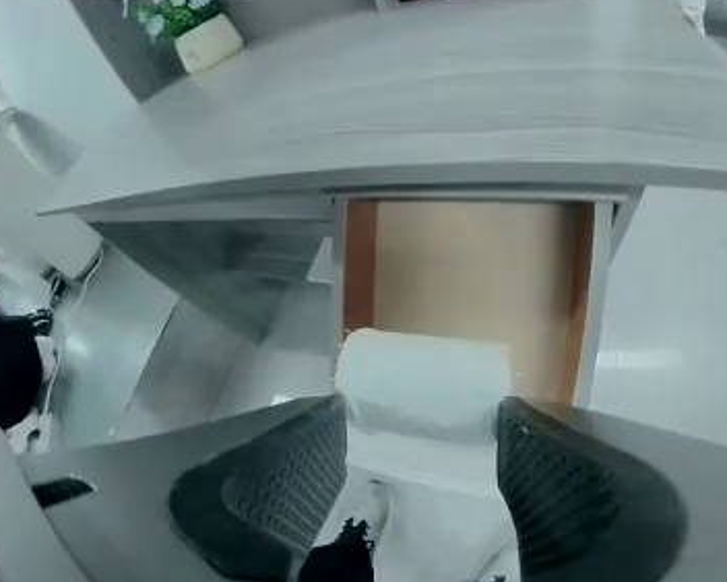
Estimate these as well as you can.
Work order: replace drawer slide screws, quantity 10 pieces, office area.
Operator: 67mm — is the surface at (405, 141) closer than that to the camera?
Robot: No.
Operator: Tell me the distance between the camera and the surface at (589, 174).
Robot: Maybe 96mm.
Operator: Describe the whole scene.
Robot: A gripper with two dark, ribbed fingers holds a white roll-shaped object in front of a desk. Below the desktop is an open drawer with a light wooden bottom, and a potted plant with pale flowers stands on top at the upper left. Some cables and dark items are visible at the left edge.
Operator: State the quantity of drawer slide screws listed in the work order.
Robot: 10 pieces
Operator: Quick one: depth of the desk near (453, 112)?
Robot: Somewhere near 132mm.
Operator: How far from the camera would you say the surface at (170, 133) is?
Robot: About 311mm.
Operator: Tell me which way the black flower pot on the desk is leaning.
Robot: The flower pot is cream or white, not black.
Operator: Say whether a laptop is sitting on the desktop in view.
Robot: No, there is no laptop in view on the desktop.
